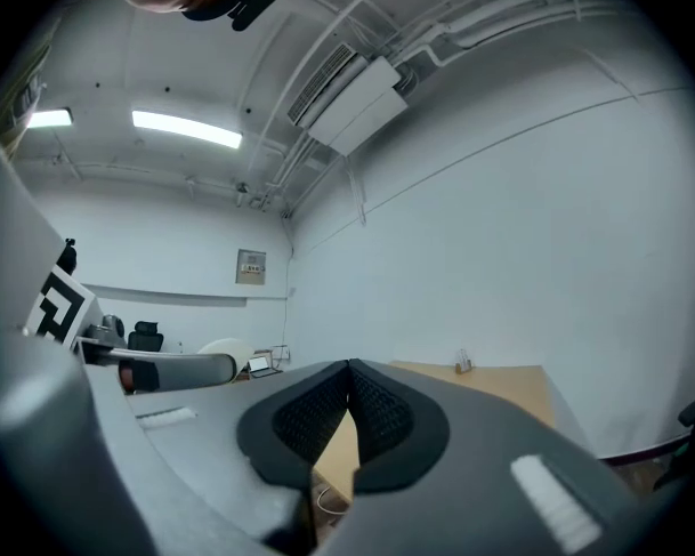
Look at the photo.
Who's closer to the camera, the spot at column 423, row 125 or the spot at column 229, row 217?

the spot at column 423, row 125

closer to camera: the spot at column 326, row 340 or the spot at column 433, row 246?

the spot at column 433, row 246

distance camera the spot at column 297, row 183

2.67 metres

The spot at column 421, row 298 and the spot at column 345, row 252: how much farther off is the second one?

0.73 metres

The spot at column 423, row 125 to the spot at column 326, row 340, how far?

2.55 metres

